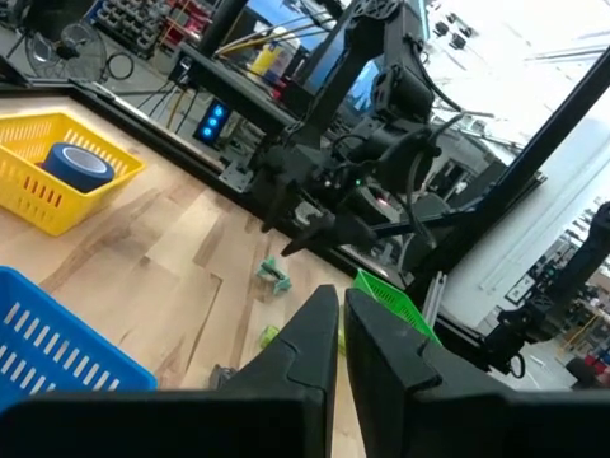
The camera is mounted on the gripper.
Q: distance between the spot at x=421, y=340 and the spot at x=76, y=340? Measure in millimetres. approximately 249 mm
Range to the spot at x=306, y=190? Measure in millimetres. approximately 530 mm
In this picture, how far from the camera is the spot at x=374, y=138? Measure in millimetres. approximately 493 mm
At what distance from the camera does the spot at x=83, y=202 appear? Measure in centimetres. approximately 40.7 cm
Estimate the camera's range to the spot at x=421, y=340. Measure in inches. approximately 3.0 in
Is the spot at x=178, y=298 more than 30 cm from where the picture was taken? yes
